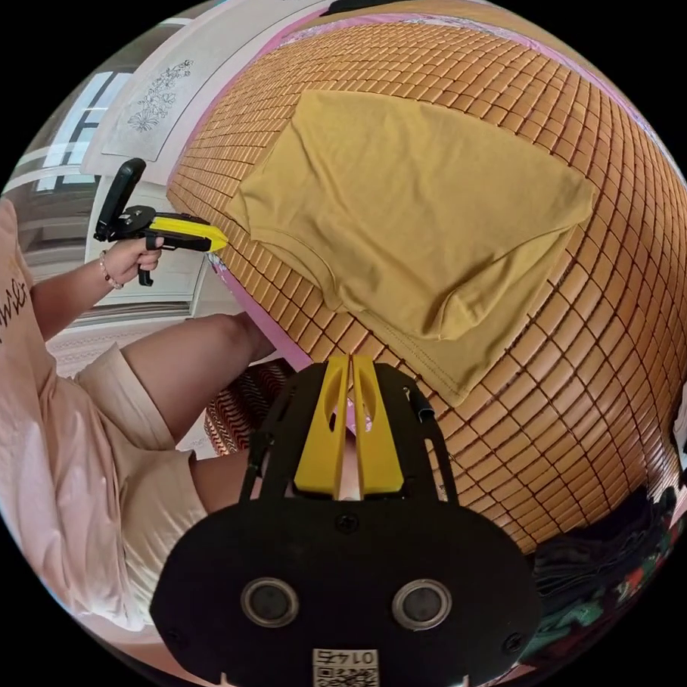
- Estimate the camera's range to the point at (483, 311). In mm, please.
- It's about 153 millimeters away.
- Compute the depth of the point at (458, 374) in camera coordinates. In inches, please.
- Estimated at 7 inches.
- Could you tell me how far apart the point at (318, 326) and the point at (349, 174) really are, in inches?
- My estimate is 7 inches.
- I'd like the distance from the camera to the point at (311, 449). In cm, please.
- It's about 7 centimeters away.
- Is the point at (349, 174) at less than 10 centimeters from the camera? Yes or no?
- No
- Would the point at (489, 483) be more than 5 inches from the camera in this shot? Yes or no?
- Yes
